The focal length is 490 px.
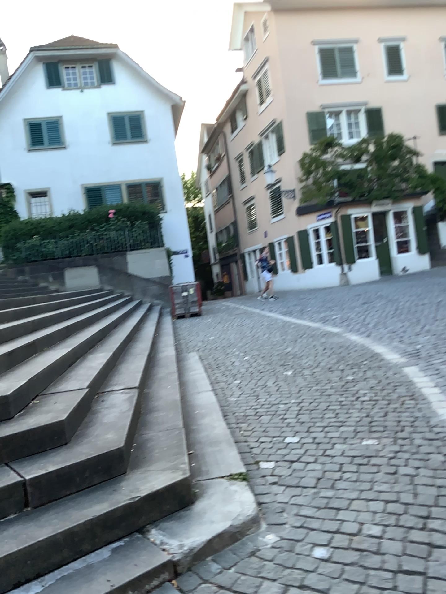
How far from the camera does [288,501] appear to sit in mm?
2533

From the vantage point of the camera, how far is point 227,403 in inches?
174

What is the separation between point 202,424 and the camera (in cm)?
375

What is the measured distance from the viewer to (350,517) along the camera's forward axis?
2320mm

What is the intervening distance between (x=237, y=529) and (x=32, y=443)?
120 centimetres

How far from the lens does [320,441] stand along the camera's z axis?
3.31m

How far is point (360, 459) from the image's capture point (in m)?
2.95

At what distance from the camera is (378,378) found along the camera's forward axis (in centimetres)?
466

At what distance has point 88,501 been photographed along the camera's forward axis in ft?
7.55

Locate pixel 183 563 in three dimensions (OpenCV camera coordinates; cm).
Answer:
(-16, 114, 205)

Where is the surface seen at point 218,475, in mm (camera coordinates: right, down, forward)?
(-20, 1032, 2750)

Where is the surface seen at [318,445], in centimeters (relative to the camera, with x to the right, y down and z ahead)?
(63, 102, 323)

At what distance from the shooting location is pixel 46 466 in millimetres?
2389

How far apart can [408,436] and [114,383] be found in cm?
227

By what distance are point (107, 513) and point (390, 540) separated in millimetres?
1239

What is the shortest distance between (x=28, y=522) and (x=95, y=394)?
59.4 inches
